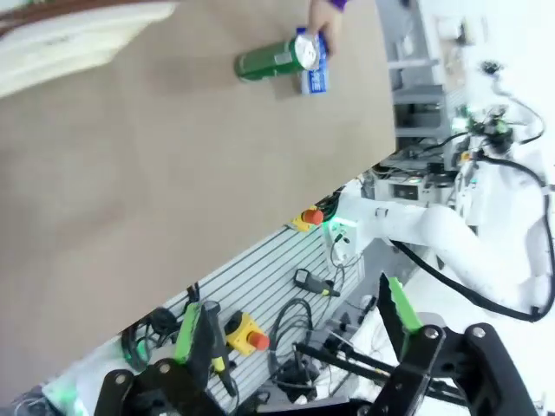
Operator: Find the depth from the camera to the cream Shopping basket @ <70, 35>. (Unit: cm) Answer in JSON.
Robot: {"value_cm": 17.3}
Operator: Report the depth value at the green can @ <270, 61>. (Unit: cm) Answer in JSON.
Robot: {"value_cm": 41.0}
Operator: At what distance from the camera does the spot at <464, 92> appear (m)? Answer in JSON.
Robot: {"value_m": 2.355}
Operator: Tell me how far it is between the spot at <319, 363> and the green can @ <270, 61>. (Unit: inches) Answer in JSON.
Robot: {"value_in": 33.5}
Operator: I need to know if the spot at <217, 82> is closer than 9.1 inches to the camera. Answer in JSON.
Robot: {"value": false}
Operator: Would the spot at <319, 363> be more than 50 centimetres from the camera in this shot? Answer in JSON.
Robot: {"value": true}
